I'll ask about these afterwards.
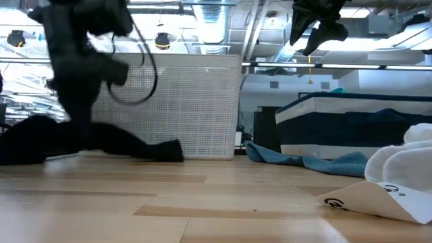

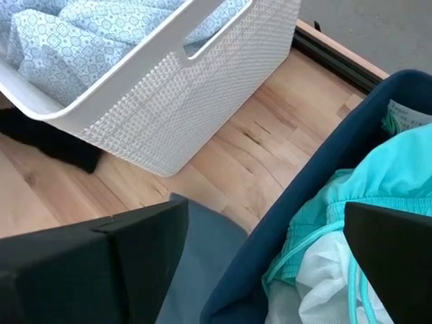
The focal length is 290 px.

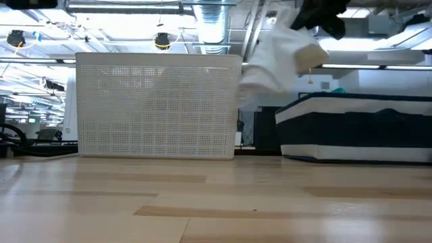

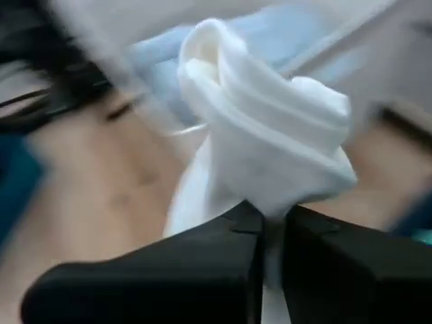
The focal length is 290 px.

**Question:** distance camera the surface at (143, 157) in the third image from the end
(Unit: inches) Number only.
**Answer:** 11.5

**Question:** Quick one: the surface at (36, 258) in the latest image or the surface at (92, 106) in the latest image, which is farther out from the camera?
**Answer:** surface at (92, 106) in the latest image

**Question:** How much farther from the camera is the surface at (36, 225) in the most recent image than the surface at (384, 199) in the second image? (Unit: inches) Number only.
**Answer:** 10.4

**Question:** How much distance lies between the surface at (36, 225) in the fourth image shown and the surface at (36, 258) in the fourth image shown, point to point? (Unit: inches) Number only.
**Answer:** 2.4

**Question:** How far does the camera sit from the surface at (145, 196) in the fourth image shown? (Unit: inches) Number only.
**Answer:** 18.7

